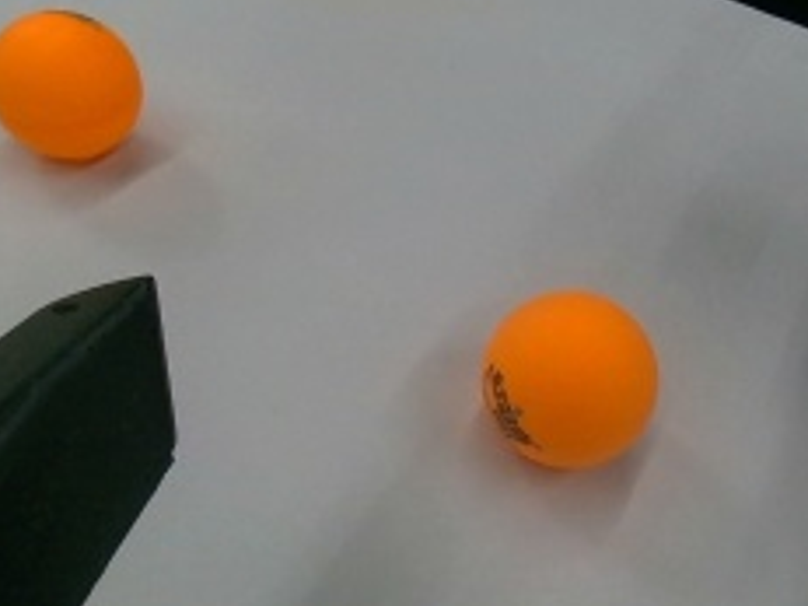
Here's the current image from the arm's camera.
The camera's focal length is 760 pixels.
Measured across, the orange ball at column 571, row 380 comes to 1.5 in.
